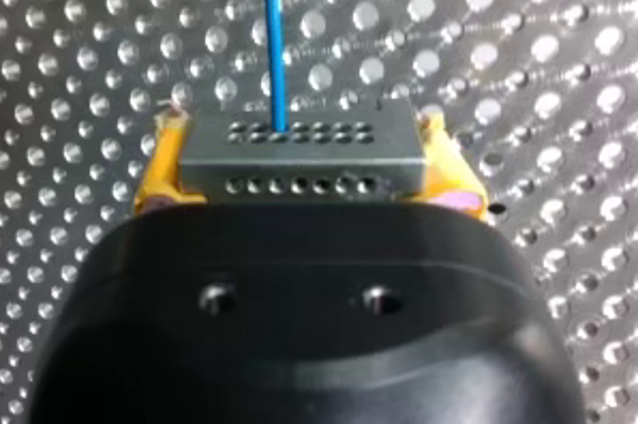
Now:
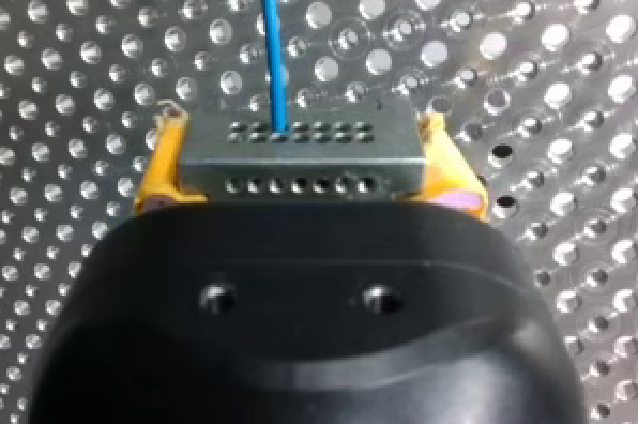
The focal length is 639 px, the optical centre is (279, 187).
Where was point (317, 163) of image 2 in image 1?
moved
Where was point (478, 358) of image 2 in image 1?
on the gripper
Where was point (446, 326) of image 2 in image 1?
on the gripper
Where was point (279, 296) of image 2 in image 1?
on the gripper
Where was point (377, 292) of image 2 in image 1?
on the gripper
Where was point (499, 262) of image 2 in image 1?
on the gripper
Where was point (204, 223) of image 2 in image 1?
on the gripper
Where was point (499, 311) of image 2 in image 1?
on the gripper
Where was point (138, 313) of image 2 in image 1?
on the gripper
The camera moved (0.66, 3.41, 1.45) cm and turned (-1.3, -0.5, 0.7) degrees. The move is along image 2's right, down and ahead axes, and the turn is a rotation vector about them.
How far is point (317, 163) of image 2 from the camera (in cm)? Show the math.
Same point in image 1: it moved, so can't triangulate
Depth by eye ~ 11.0 cm
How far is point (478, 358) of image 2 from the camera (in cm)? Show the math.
Same point in image 1: it moves with the camera, so can't triangulate
Depth by eye ~ 6.2 cm
